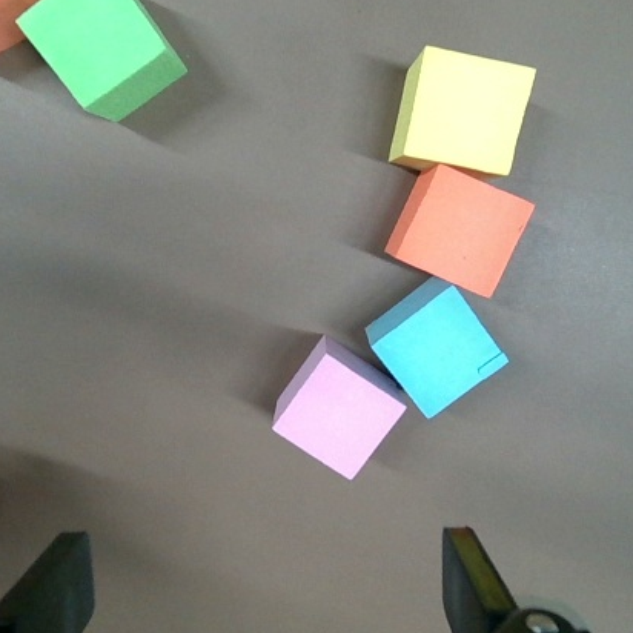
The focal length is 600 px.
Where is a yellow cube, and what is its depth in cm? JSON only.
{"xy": [463, 105], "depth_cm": 33.1}
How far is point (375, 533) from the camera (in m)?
0.443
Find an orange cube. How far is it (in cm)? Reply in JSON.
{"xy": [460, 228], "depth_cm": 34.4}
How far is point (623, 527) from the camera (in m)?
0.439
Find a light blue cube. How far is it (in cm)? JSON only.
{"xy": [429, 341], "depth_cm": 35.7}
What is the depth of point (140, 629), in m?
0.461
